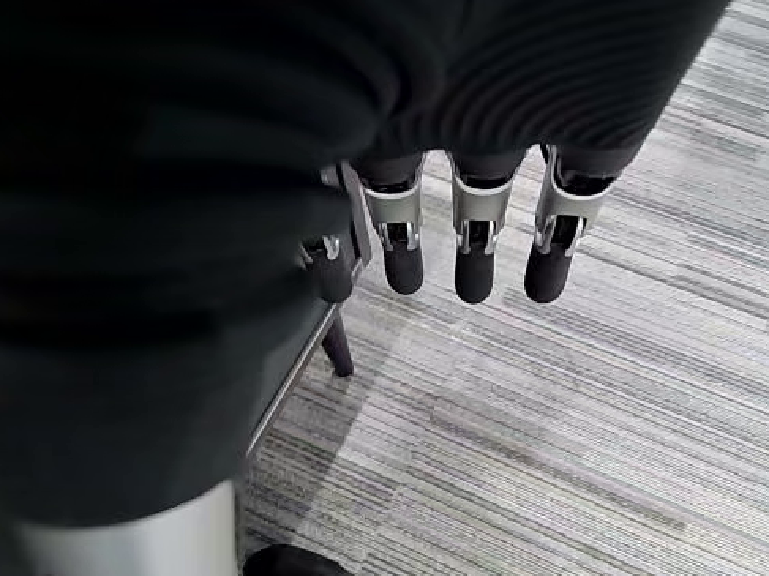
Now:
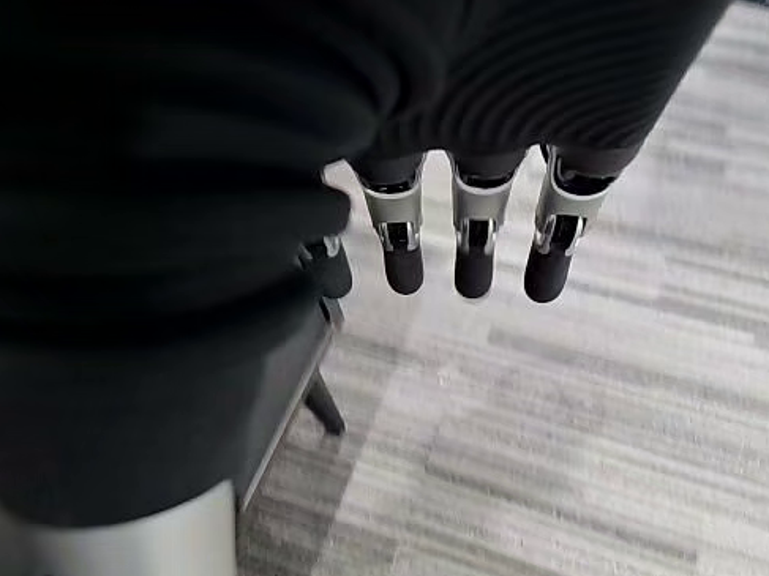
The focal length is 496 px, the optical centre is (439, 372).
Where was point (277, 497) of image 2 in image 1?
[283, 430]
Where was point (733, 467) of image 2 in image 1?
[728, 446]
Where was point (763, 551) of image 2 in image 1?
[747, 526]
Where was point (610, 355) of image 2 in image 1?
[622, 327]
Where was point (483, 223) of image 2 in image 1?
on the gripper
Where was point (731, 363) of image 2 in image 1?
[739, 347]
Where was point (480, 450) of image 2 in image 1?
[485, 405]
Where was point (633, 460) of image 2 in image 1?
[633, 429]
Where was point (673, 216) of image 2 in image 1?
[700, 197]
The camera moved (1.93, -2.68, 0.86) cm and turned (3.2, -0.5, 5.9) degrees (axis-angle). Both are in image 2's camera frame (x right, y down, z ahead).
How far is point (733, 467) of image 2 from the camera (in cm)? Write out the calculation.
Match in image 1: (728, 446)
Lens distortion: small
Without the rotation = (728, 446) rotated by (-3.2, 0.5, -5.9) degrees = (744, 444)
Disparity in y = 444 − 467 = -23 px
Pixels from centre = 444 − 372 = 72 px
Depth = (focal length × move down − pixels from centre × move ahead) / disparity = (496 × (-2.68) − 72 × 0.86) / (-23) = (-1329.28 − 61.92) / (-23) = -1391.2 / (-23) = 60.5 cm
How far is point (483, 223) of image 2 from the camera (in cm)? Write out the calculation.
Match in image 1: it moves with the camera, so can't triangulate
Depth ≈ 17.1 cm
